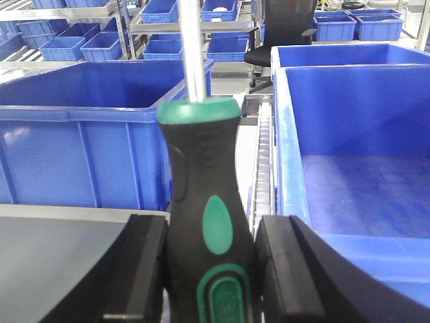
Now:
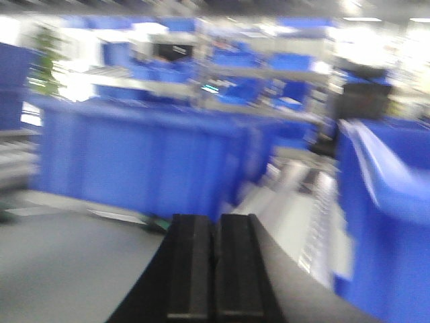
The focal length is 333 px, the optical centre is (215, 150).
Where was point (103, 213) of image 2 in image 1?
[47, 214]
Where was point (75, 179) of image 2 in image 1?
[7, 185]
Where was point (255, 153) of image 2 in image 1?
hidden
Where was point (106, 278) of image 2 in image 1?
hidden
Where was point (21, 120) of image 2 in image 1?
out of view
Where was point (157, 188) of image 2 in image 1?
[95, 181]
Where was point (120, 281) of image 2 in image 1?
hidden
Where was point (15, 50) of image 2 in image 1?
out of view
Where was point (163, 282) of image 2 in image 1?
on the gripper
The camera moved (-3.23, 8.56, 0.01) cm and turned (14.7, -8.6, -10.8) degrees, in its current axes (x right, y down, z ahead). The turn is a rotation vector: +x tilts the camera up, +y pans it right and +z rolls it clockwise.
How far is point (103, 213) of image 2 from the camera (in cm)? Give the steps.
Same point in image 1: (47, 214)
Lens distortion: small
Without the rotation = (47, 214) rotated by (-14.7, 8.6, 10.8) degrees = (79, 272)
Shift in y = 272 - 213 = 59 px
Pixels from centre = 272 - 150 = 122 px
Depth = (focal length · move down - pixels from centre · move ahead) / shift = (333 · 8.56 - 122 · 0.01) / 59 = (2850.48 - 1.22) / 59 = 2849.26 / 59 = 48.3 cm
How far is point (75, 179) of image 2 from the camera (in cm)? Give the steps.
Same point in image 1: (7, 185)
Lens distortion: small
Without the rotation = (7, 185) rotated by (-14.7, 8.6, 10.8) degrees = (53, 234)
Shift in y = 234 - 179 = 55 px
Pixels from centre = 234 - 150 = 84 px
Depth = (focal length · move down - pixels from centre · move ahead) / shift = (333 · 8.56 - 84 · 0.01) / 55 = (2850.48 - 0.84) / 55 = 2849.64 / 55 = 51.8 cm
